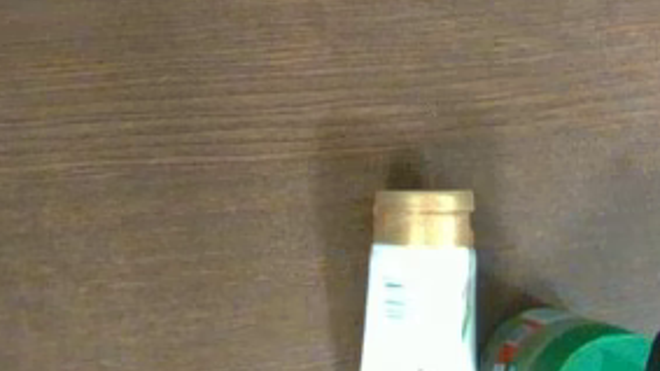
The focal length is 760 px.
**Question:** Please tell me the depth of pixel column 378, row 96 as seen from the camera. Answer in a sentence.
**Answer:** Its depth is about 40.5 cm.

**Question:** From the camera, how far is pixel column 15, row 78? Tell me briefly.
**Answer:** Roughly 37.7 cm.

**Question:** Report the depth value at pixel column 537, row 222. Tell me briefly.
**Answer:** Maybe 41.5 cm.

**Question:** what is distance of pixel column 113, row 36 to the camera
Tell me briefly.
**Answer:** Looks like 38.5 cm.

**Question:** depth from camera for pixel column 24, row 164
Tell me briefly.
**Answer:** 37.7 cm.

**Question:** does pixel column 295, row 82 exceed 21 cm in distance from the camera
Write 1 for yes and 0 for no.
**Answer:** 1

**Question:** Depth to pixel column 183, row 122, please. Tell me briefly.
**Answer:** 38.9 cm from the camera.

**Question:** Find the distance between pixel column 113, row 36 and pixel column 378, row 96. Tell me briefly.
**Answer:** About 14.4 cm.

